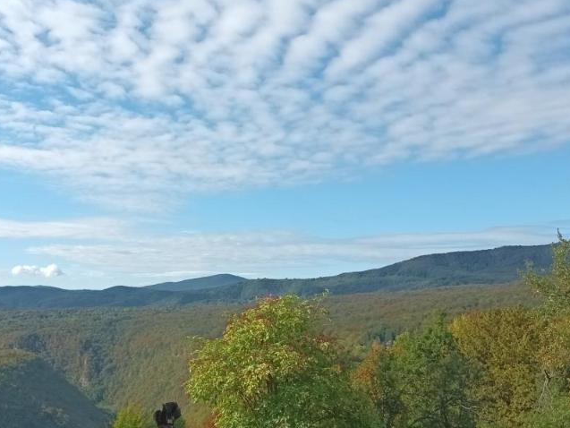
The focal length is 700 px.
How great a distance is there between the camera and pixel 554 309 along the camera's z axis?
78.7 ft

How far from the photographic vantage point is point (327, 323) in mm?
22845

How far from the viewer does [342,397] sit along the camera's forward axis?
18.4 metres

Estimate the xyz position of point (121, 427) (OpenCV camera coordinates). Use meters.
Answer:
(-14.71, 19.23, 60.24)

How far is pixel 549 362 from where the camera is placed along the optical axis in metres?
26.9

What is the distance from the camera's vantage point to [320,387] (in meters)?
17.7

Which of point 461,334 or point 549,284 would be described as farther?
point 461,334

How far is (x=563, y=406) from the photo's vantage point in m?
29.1

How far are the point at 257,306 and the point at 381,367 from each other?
23.9 m

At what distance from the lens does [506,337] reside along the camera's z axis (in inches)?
1880

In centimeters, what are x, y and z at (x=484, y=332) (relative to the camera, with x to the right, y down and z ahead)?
(1352, 822, 4919)

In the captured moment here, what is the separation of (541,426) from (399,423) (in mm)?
9823

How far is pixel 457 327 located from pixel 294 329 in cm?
3864

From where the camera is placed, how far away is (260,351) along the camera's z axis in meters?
18.1

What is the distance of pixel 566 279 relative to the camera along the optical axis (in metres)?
23.4

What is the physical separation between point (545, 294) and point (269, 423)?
1167 centimetres

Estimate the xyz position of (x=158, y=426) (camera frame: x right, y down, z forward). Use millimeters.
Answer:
(-3904, 6600, 20890)

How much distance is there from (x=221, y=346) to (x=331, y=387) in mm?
3088

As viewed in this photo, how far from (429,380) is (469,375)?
268 centimetres
